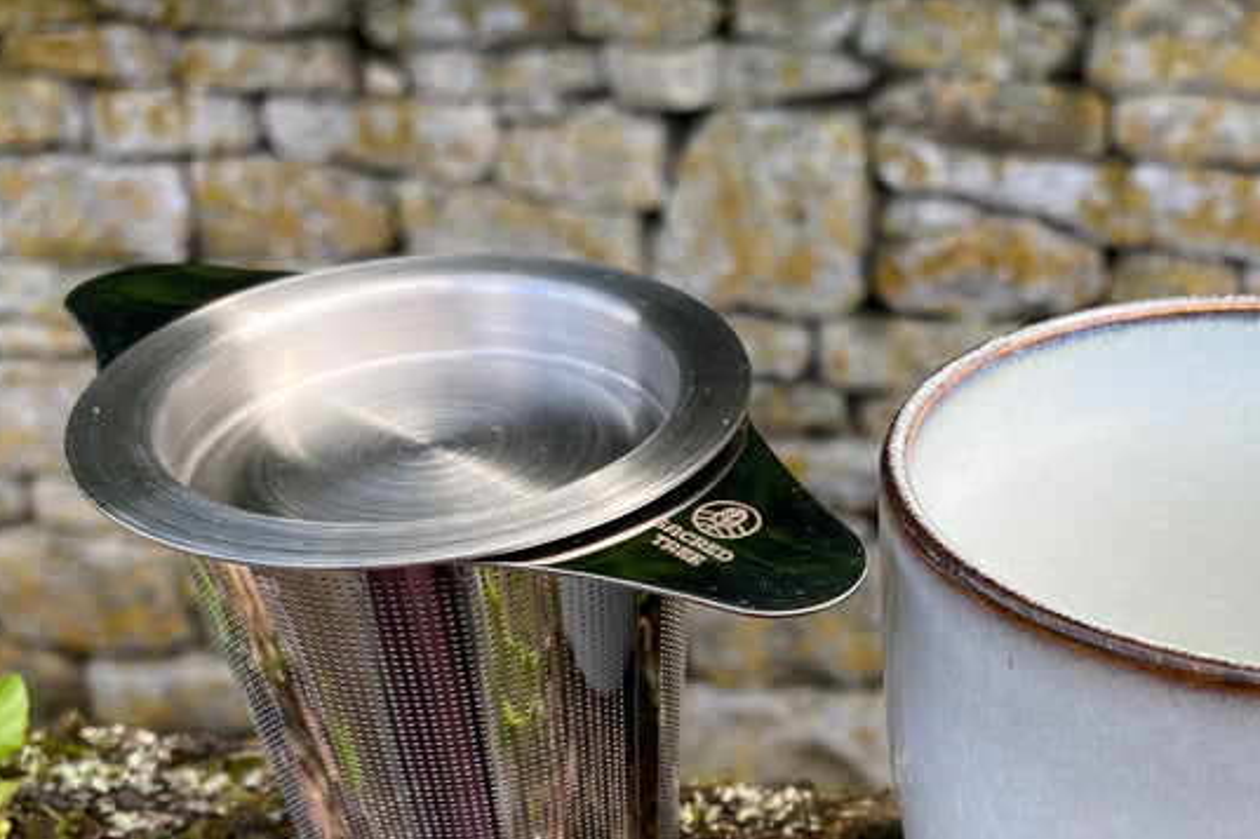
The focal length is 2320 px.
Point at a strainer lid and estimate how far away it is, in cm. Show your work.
Pixel: (412, 412)
Edges: (69, 450), (746, 379)
Apparent span = √((746 - 69)² + (450 - 379)²) = 681 px
Real span ≈ 8.3 cm
Depth = focal length × real span / apparent span = 2320 × 8.3 / 681 = 28.3 cm
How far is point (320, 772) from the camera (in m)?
0.28
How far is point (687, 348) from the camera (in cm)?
28.3
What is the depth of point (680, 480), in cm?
25.5
